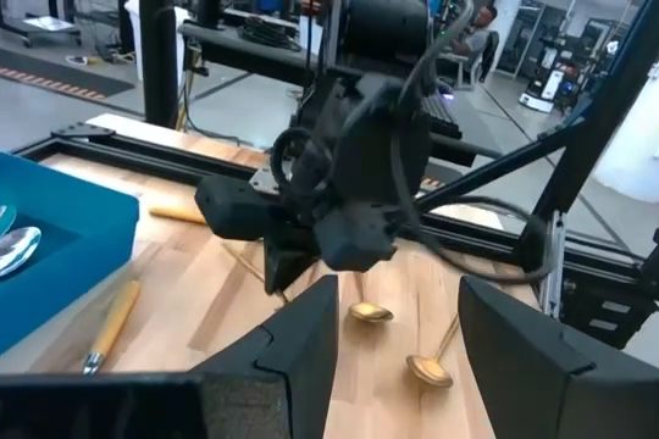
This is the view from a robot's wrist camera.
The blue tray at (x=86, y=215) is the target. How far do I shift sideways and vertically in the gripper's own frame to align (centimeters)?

To center the blue tray at (x=86, y=215) on the tool axis, the gripper moves 31.5 cm left and 8.2 cm down.

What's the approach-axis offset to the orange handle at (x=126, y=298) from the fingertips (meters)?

0.231 m.

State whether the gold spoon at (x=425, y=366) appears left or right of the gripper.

right

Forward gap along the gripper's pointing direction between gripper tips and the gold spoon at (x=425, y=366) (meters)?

About 0.218 m.

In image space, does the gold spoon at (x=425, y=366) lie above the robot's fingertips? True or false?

False.

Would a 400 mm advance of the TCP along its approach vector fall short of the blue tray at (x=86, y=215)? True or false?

false

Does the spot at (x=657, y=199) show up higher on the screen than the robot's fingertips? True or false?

True.

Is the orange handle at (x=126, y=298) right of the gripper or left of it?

Confirmed: left.

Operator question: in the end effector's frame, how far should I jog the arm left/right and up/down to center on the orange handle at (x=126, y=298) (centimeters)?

It's 24.0 cm left and 14.1 cm down in the gripper's frame.

